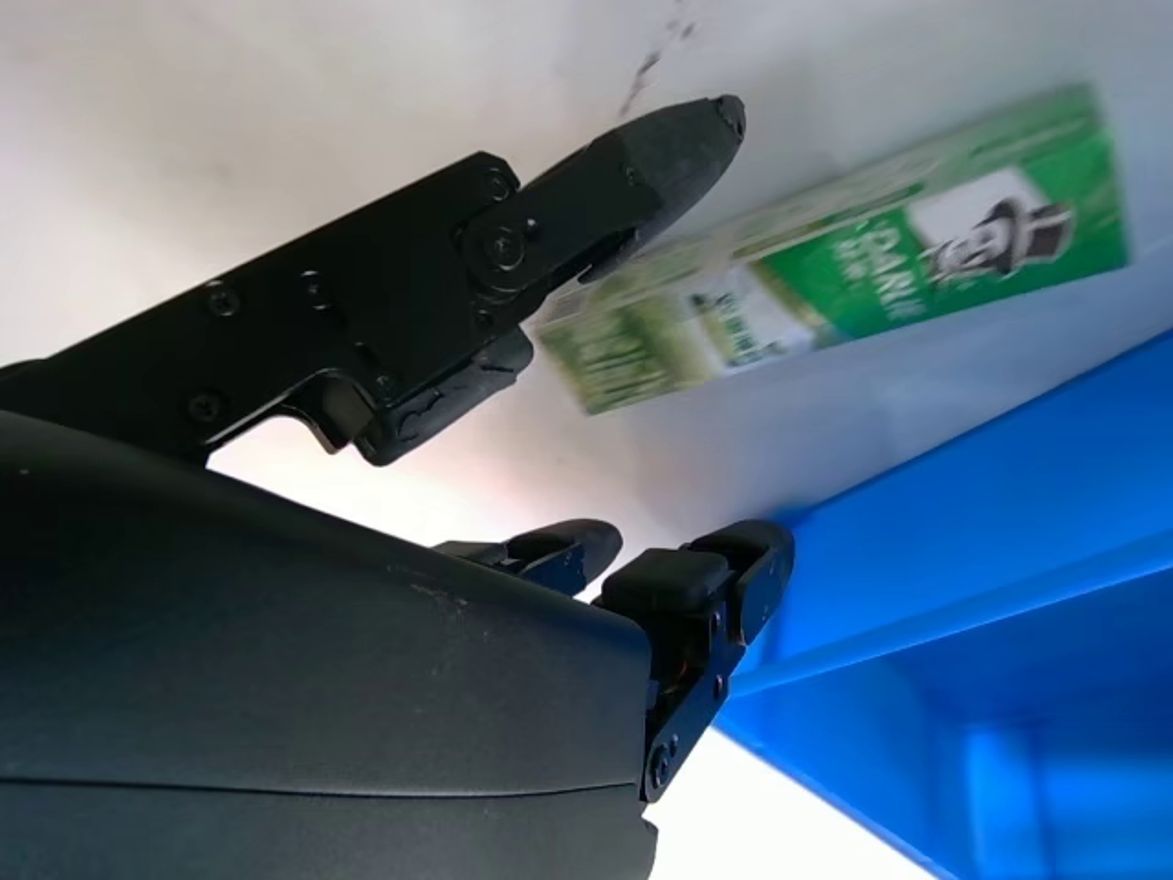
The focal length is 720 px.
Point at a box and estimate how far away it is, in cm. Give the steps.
Location: (1003, 209)
Edge pixels: (555, 357), (1113, 171)
Size in the image = √((1113 − 555)² + (357 − 171)²) = 588 px
True size ≈ 13.6 cm
Depth = focal length × true size ÷ size in the image = 720 × 13.6 ÷ 588 = 16.7 cm
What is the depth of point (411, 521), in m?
0.301
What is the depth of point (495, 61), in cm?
18.4
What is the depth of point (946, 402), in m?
0.214
